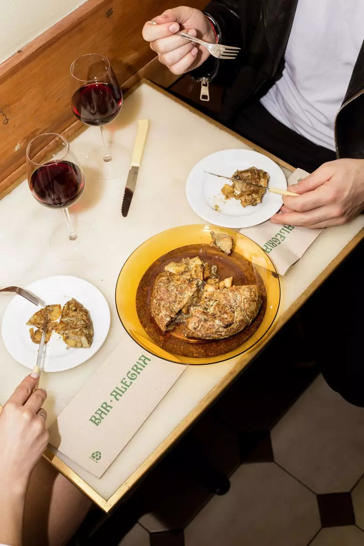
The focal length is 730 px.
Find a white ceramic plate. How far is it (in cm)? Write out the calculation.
Pixel: (213, 185)
Edges: (186, 189), (285, 188)
Span in the image = √((285 - 186)² + (189 - 188)²) = 99 px
Physical span ≈ 18.1 cm
Depth = focal length × physical span / span in the image = 730 × 18.1 / 99 = 133.5 cm
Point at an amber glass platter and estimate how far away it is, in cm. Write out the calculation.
Pixel: (191, 246)
Edges: (115, 300), (278, 282)
Span in the image = √((278 - 115)² + (300 - 282)²) = 164 px
Physical span ≈ 27.3 cm
Depth = focal length × physical span / span in the image = 730 × 27.3 / 164 = 121.5 cm
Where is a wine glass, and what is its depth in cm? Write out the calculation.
Pixel: (59, 191)
Edges: (42, 134), (78, 258)
Span in the image = √((78 - 42)² + (258 - 134)²) = 129 px
Physical span ≈ 21.2 cm
Depth = focal length × physical span / span in the image = 730 × 21.2 / 129 = 120.0 cm
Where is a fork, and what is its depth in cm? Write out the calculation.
Pixel: (213, 47)
Edges: (175, 33), (236, 55)
Span in the image = √((236 - 175)² + (55 - 33)²) = 65 px
Physical span ≈ 11.8 cm
Depth = focal length × physical span / span in the image = 730 × 11.8 / 65 = 132.5 cm
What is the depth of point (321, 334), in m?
1.471
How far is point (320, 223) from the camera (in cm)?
128.7
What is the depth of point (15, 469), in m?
1.127
